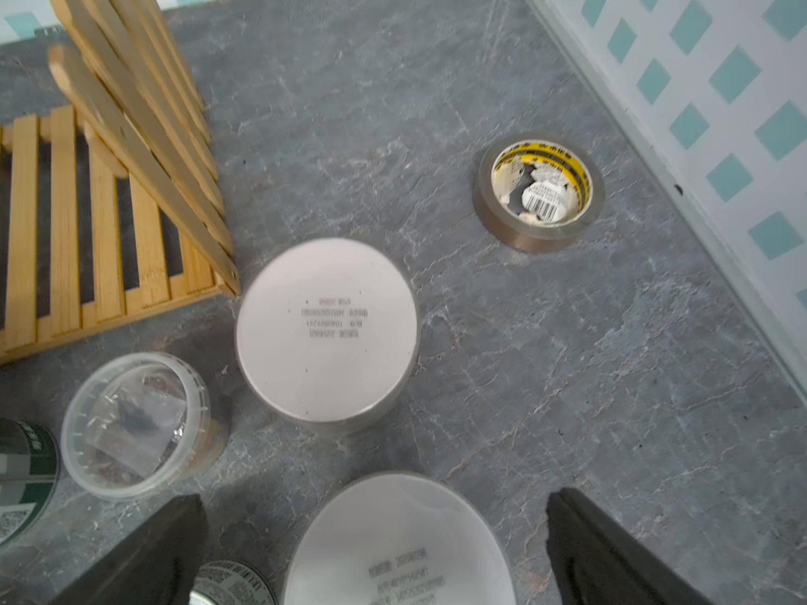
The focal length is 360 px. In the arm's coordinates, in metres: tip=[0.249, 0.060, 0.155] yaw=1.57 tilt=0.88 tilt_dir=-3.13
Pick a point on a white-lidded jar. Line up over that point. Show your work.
White-lidded jar: pixel (329, 324)
Spot straight below the gripper: (378, 512)
Gap right in the image ≈ -0.022 m
Gap up in the image ≈ 0.073 m
Image right, in the arm's axes = (cos(yaw), sin(yaw)) = (cos(1.57), sin(1.57)) = (0.001, 1.000)
Image up, in the arm's axes = (-sin(yaw), cos(yaw)) = (-1.000, 0.001)
Move = gap right * image right + gap up * image up = -0.022 * (0.001, 1.000) + 0.073 * (-1.000, 0.001) = (-0.073, -0.022) m
Target = tip + move = (0.249, 0.060) + (-0.073, -0.022) = (0.176, 0.038) m
Distance to move = sqrt((-0.073)^2 + (-0.022)^2) = 0.076 m
Lined up before moving (within 0.02 m)? 0.076 >= 0.02, so no
